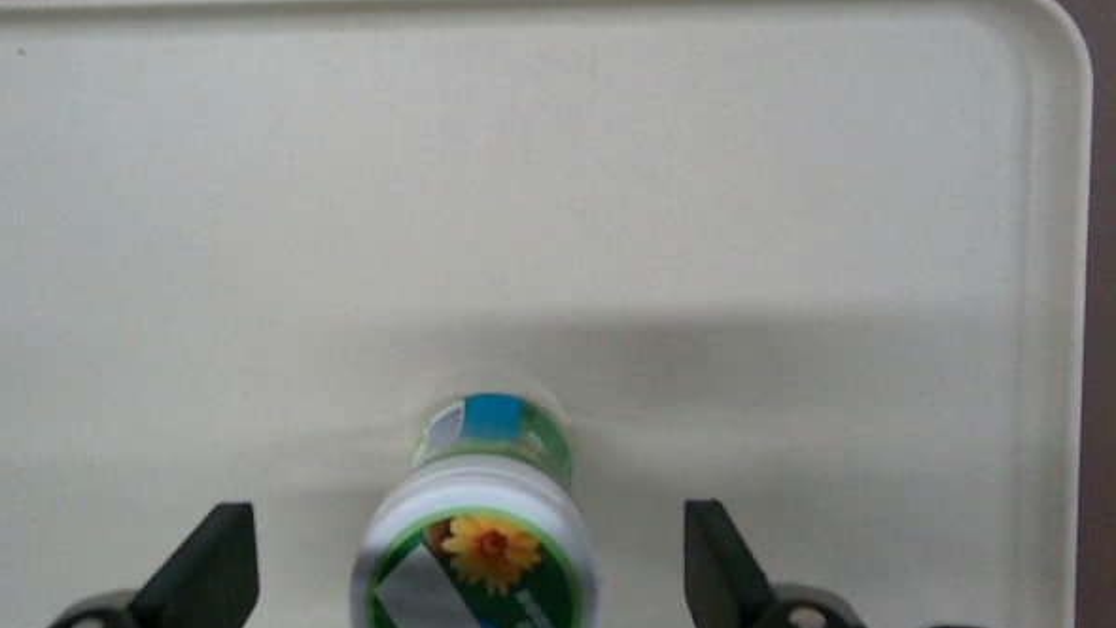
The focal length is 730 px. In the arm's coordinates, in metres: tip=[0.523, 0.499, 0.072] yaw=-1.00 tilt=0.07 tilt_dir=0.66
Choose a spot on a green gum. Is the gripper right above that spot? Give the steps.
Green gum: at (477, 589)
Going straight down, the gripper lands at: (473, 506)
Gap right in the picture ~ 0.000 m
Gap up in the picture ~ -0.017 m
Picture right, in the arm's axes = (cos(yaw), sin(yaw)) = (cos(-1.00), sin(-1.00)) = (0.540, -0.841)
Picture up, in the arm's axes = (-sin(yaw), cos(yaw)) = (0.841, 0.540)
Move = gap right * picture right + gap up * picture up = 0.000 * (0.540, -0.841) + (-0.017) * (0.841, 0.540) = (-0.014, -0.009) m
Goal = tip + move = (0.523, 0.499) + (-0.014, -0.009) = (0.509, 0.490) m
Length of the move = sqrt((-0.014)**2 + (-0.009)**2) = 0.017 m
Lined up (within 0.02 m)? 0.017 < 0.02, so yes
